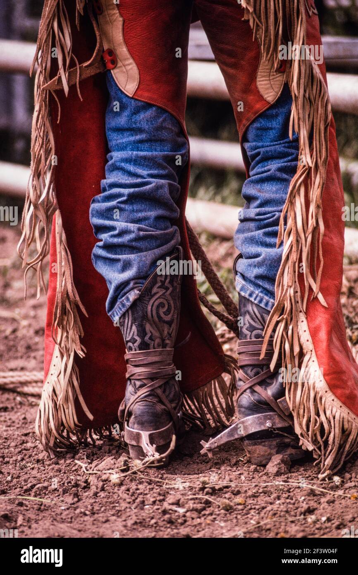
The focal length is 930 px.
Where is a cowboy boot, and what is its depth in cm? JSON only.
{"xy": [153, 368], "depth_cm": 134.3}
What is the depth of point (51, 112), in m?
1.361
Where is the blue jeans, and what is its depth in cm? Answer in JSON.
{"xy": [136, 196], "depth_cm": 130.4}
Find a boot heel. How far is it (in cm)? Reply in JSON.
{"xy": [272, 449], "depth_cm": 132.6}
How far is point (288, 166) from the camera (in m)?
1.306
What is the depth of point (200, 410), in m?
1.468
